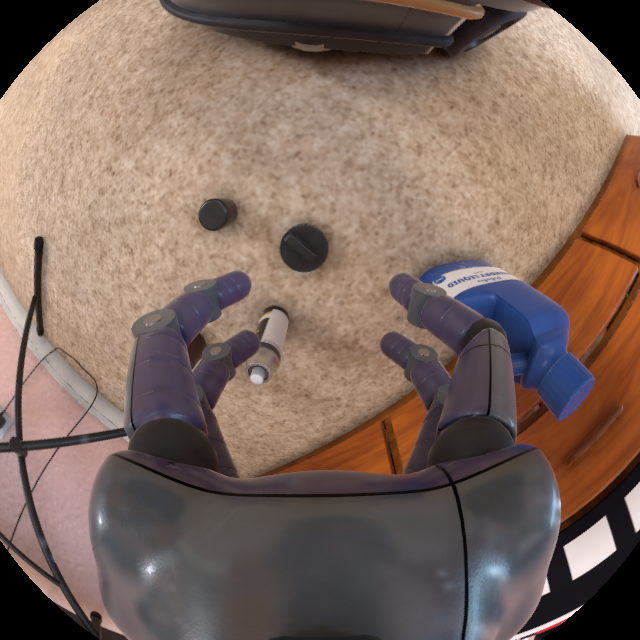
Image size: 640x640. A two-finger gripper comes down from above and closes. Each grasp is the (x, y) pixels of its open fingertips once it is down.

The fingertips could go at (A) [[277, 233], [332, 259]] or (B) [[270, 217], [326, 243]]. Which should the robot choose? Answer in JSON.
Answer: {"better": "A", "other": "finger_hits_object"}

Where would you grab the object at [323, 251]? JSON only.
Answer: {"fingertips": [[275, 238], [334, 255]]}

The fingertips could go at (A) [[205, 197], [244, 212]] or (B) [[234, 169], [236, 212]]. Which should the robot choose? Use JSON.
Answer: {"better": "A", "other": "finger_hits_object"}

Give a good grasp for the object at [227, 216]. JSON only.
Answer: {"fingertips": [[218, 191], [224, 234]]}

